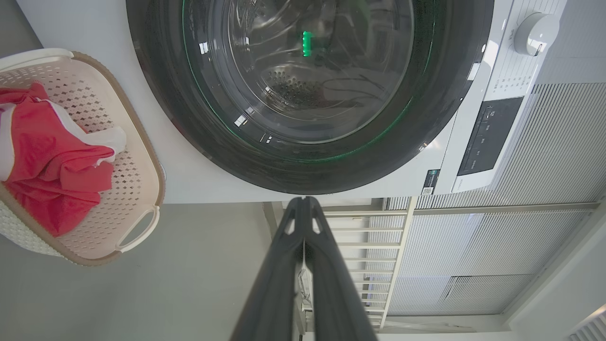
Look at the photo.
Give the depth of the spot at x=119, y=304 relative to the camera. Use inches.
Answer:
~21.6 inches.
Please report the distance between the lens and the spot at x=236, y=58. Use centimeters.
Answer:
~39.2 centimeters.
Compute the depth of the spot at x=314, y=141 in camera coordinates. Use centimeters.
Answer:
~46.7 centimeters.
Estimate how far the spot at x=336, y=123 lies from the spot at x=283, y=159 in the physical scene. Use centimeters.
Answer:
~12.7 centimeters.
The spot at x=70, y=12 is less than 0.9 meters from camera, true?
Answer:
Yes.
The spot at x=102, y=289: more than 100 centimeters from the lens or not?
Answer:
No.
